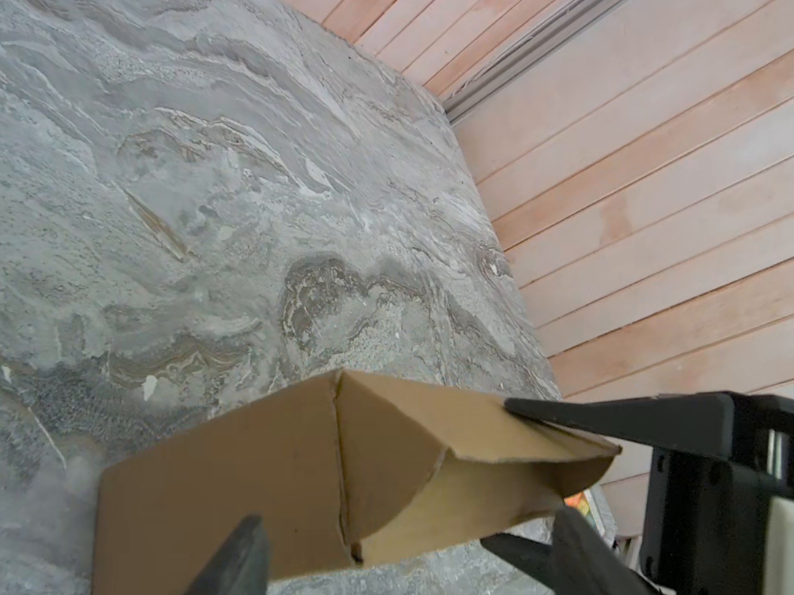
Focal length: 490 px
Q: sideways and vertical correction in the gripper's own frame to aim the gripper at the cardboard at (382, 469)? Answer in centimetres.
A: left by 0.8 cm and down by 2.2 cm
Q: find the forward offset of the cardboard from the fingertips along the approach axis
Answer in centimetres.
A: approximately 3.3 cm
